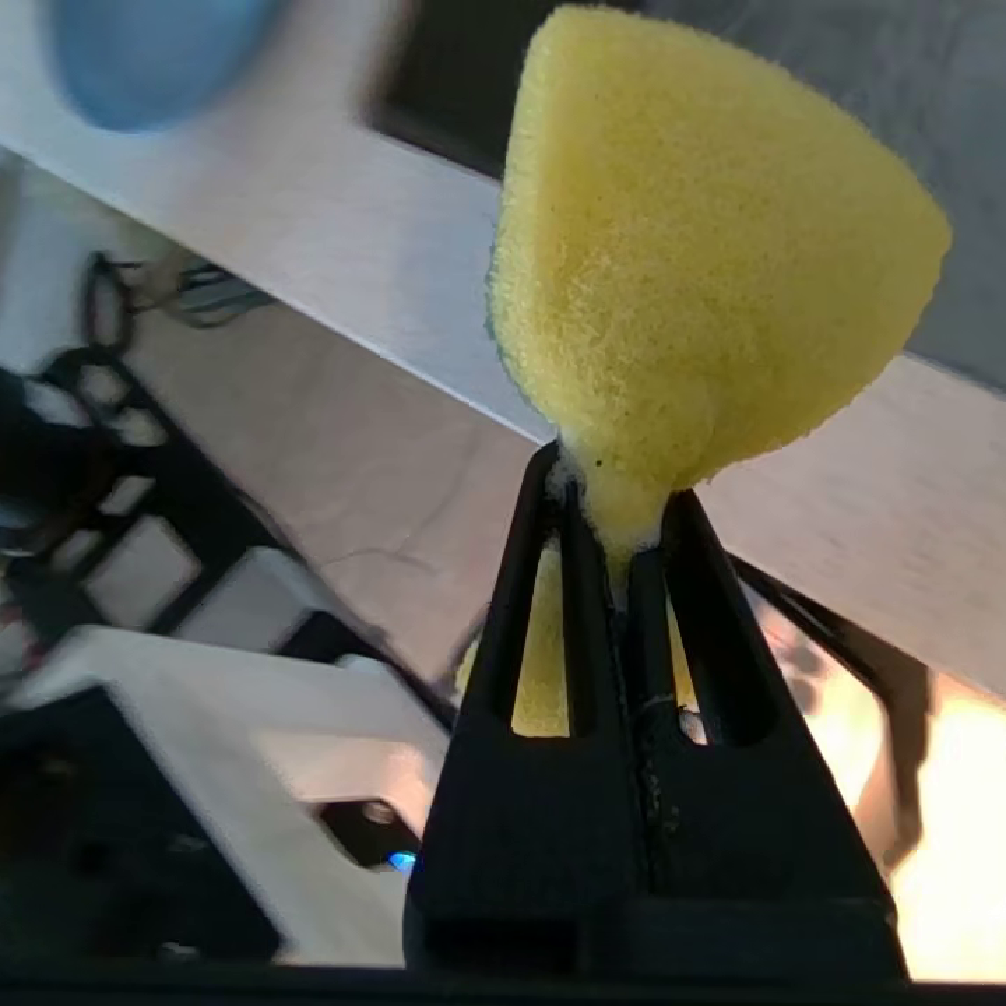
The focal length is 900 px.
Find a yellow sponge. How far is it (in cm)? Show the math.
Pixel: (696, 264)
Opposite edges: (505, 365), (832, 103)
Apparent span = √((832 - 505)² + (365 - 103)²) = 419 px
Actual span ≈ 5.2 cm
Depth = focal length · actual span / apparent span = 900 · 5.2 / 419 = 11.2 cm
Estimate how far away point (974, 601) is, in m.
0.332
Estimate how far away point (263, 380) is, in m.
1.764
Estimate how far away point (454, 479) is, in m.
1.531
